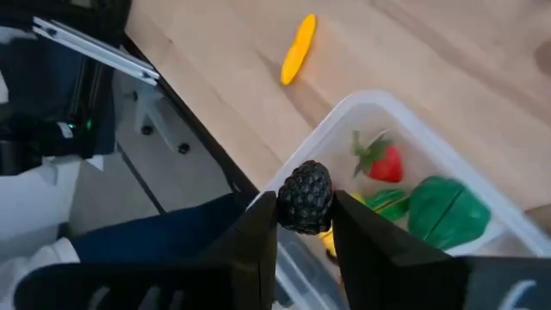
### In this image, is the dark berry at [306, 197] narrower than 4.1cm? Reply YES or NO.
YES.

### how far between the red berry at [386, 164] and the dark berry at [306, 197]
13.4cm.

